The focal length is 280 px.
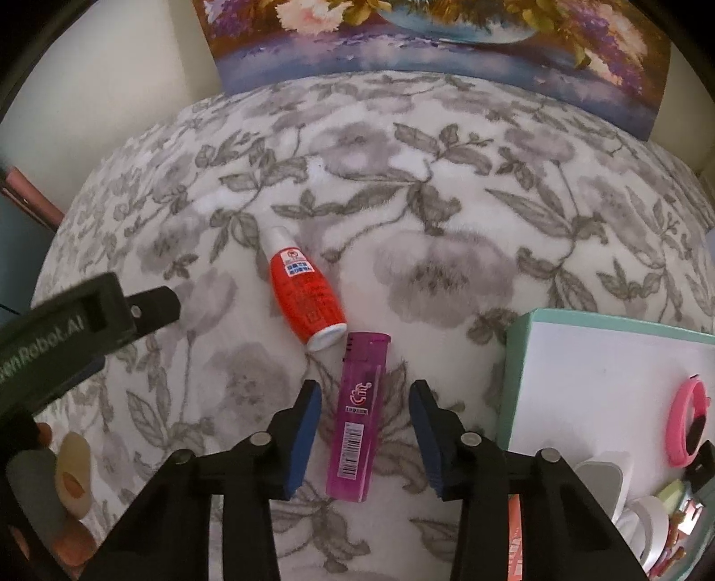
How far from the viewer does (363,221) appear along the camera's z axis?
0.15m

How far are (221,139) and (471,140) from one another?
9.60 inches

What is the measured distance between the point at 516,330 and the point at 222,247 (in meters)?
0.18

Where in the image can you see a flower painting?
[402, 53]

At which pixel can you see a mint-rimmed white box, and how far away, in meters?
[510, 380], 0.106 meters

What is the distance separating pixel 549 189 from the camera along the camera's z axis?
0.479 feet

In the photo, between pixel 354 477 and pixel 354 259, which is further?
pixel 354 259

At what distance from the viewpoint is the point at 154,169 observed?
237mm

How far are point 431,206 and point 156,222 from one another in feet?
0.79

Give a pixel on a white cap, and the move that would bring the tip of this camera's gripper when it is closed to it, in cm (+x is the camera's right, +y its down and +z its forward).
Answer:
[279, 239], offset (-4.7, -7.8, 1.5)

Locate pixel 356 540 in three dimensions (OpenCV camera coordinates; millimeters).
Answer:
(-3, 114, 105)

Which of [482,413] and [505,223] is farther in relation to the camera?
[505,223]

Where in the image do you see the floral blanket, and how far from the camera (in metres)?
[447, 201], 0.152 metres

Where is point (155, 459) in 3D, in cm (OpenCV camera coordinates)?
(-14.2, 9.9, 13.0)

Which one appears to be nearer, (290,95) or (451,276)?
(451,276)

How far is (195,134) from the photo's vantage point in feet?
0.79

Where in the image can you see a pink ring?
[686, 424]

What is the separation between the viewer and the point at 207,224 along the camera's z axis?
0.18 metres

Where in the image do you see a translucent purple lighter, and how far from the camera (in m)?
(357,415), 0.115 m

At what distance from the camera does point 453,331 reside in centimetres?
13.0

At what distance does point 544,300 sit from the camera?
0.415 ft

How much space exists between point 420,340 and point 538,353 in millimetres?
62

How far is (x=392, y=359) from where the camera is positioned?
13.0cm
